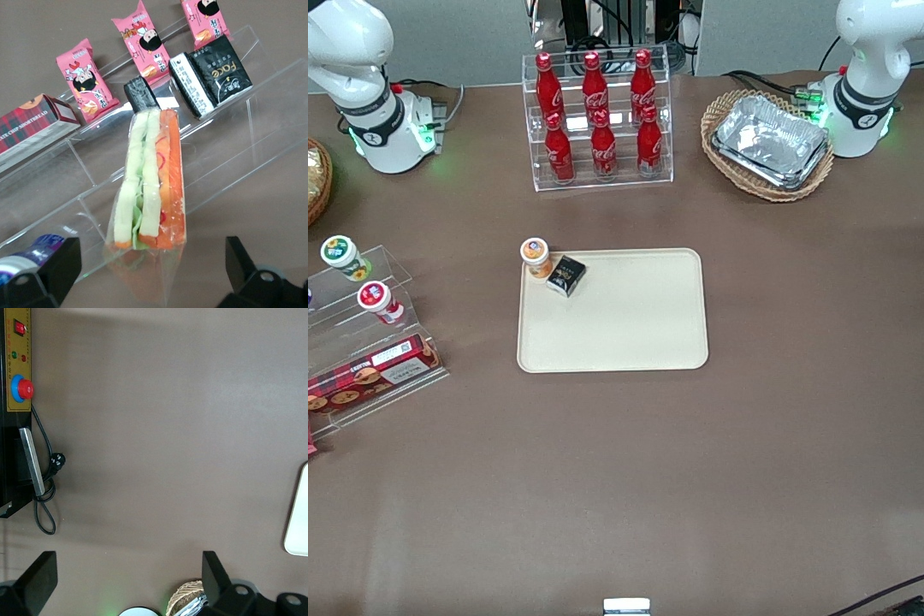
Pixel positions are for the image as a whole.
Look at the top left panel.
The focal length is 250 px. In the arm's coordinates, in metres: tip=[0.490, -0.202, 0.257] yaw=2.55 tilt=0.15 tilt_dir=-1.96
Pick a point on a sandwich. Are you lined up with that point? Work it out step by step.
Sandwich: pixel (152, 186)
Spot straight below the gripper: (157, 233)
Offset right in the image ≈ -0.006 m
Offset up in the image ≈ 0.029 m
Image right, in the arm's axes = (cos(yaw), sin(yaw)) = (cos(2.55), sin(2.55)) = (-0.830, 0.558)
Image up, in the arm's axes = (-sin(yaw), cos(yaw)) = (-0.558, -0.830)
Move = offset right × image right + offset up × image up = -0.006 × (-0.830, 0.558) + 0.029 × (-0.558, -0.830) = (-0.011, -0.027) m
Target = tip + move = (0.490, -0.202) + (-0.011, -0.027) = (0.479, -0.229) m
Distance to move = √((-0.011)² + (-0.027)²) = 0.029 m
Lined up (within 0.02 m)? 0.029 ≥ 0.02, so no
